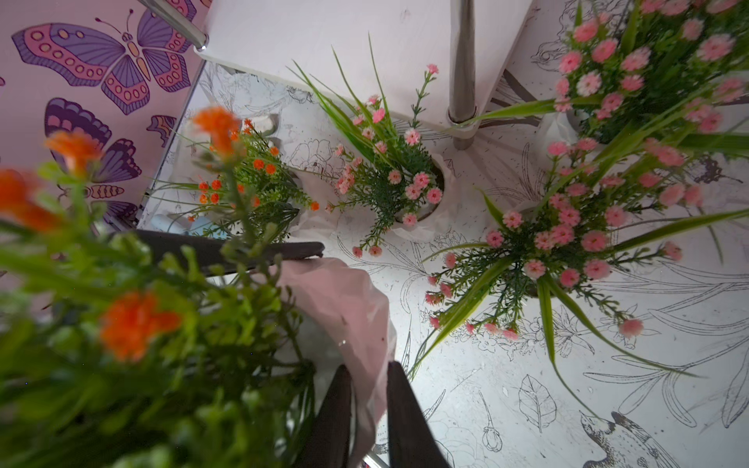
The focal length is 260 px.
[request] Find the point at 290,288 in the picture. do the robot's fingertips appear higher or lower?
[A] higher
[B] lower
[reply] B
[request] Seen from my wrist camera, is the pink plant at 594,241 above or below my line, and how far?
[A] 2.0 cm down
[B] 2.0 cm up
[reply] B
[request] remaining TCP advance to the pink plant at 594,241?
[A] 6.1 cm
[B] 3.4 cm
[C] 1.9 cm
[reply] A
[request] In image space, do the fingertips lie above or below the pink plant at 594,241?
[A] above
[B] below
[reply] B
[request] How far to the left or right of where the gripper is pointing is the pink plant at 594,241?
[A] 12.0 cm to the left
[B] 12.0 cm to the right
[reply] B
